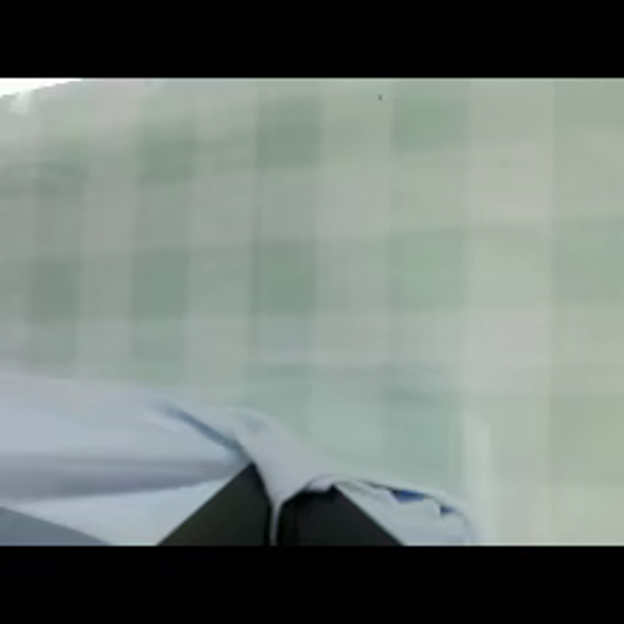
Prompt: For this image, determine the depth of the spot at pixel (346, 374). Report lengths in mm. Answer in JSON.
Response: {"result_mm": 338}

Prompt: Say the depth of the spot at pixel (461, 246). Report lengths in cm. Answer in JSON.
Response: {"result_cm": 32.5}

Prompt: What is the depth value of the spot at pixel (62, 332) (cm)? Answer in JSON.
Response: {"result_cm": 40.3}

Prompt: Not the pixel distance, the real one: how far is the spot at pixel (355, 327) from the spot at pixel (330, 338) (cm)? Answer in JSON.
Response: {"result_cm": 1.5}

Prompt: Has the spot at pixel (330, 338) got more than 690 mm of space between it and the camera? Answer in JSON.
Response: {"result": false}

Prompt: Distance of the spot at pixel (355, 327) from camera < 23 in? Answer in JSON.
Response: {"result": true}

